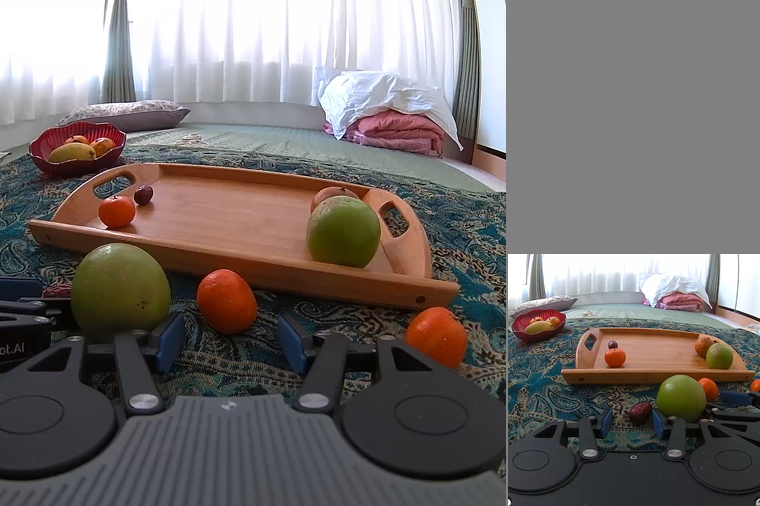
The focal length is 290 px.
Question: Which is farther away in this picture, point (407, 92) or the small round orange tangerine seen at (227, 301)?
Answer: Point (407, 92)

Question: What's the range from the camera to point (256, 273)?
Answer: 0.197 m

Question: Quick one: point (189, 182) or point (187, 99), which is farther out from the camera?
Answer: Point (187, 99)

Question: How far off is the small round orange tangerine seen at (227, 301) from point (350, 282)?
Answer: 0.086 m

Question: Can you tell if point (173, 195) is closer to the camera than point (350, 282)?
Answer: Nope

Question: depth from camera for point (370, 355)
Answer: 0.086 m

